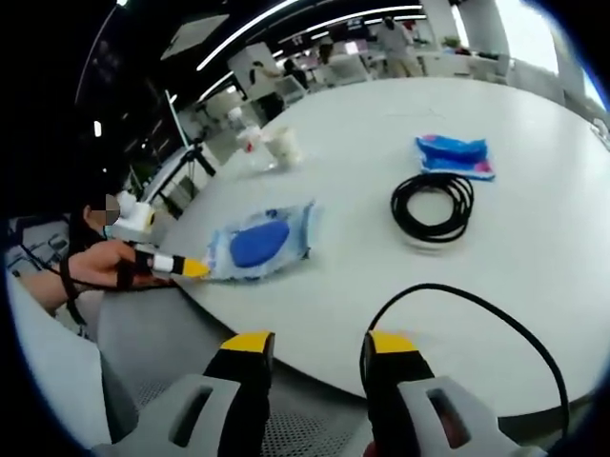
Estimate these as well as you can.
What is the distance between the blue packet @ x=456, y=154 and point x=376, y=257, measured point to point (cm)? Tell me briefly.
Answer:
Straight line: 21.8 cm.
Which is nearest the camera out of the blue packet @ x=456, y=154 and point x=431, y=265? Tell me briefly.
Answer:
Closer: point x=431, y=265
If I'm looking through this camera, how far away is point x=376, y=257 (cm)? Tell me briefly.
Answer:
That's 21.8 cm.
